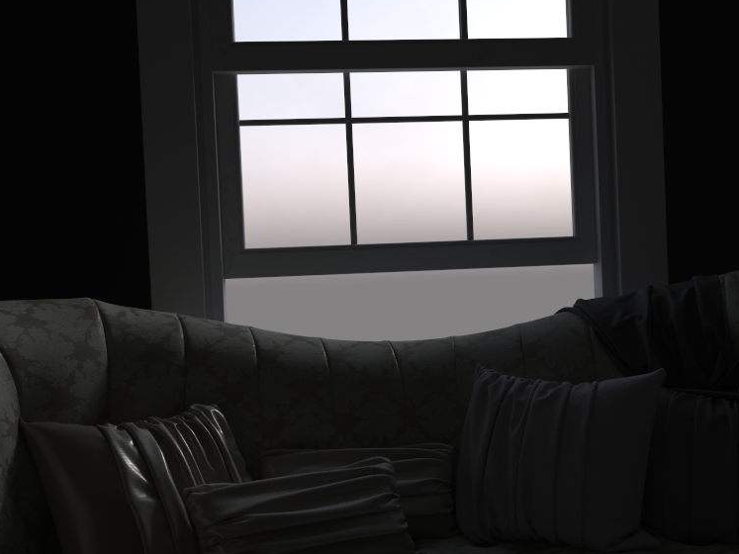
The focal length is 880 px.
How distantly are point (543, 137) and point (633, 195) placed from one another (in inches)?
15.5

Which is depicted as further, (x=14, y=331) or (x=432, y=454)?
(x=432, y=454)

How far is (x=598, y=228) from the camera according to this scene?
126 inches

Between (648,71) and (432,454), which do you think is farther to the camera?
(648,71)

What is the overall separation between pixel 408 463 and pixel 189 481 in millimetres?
585

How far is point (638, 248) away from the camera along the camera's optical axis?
124 inches

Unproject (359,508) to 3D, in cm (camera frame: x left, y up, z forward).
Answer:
(2, -55, 208)

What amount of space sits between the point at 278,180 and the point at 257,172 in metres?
0.08

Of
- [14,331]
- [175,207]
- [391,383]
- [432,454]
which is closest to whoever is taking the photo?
[14,331]

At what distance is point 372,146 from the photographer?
3205 millimetres

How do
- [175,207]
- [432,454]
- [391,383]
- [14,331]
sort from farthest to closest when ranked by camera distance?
[175,207] → [391,383] → [432,454] → [14,331]

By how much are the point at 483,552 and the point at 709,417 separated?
69cm

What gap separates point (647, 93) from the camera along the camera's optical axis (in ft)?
10.3

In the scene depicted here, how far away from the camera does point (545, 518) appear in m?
2.15

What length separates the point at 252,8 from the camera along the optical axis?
3136mm

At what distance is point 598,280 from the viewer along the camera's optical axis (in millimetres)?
3212

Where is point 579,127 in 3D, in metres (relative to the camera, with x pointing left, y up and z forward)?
(-0.77, 0.55, 3.22)

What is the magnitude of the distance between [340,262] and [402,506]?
3.87ft

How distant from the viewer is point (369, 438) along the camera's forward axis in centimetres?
251

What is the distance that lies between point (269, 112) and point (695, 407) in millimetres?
1788

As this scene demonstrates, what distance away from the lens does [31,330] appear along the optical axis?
228 centimetres

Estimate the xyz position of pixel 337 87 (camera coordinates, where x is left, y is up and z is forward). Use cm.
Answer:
(11, 68, 320)

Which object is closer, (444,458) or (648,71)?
(444,458)
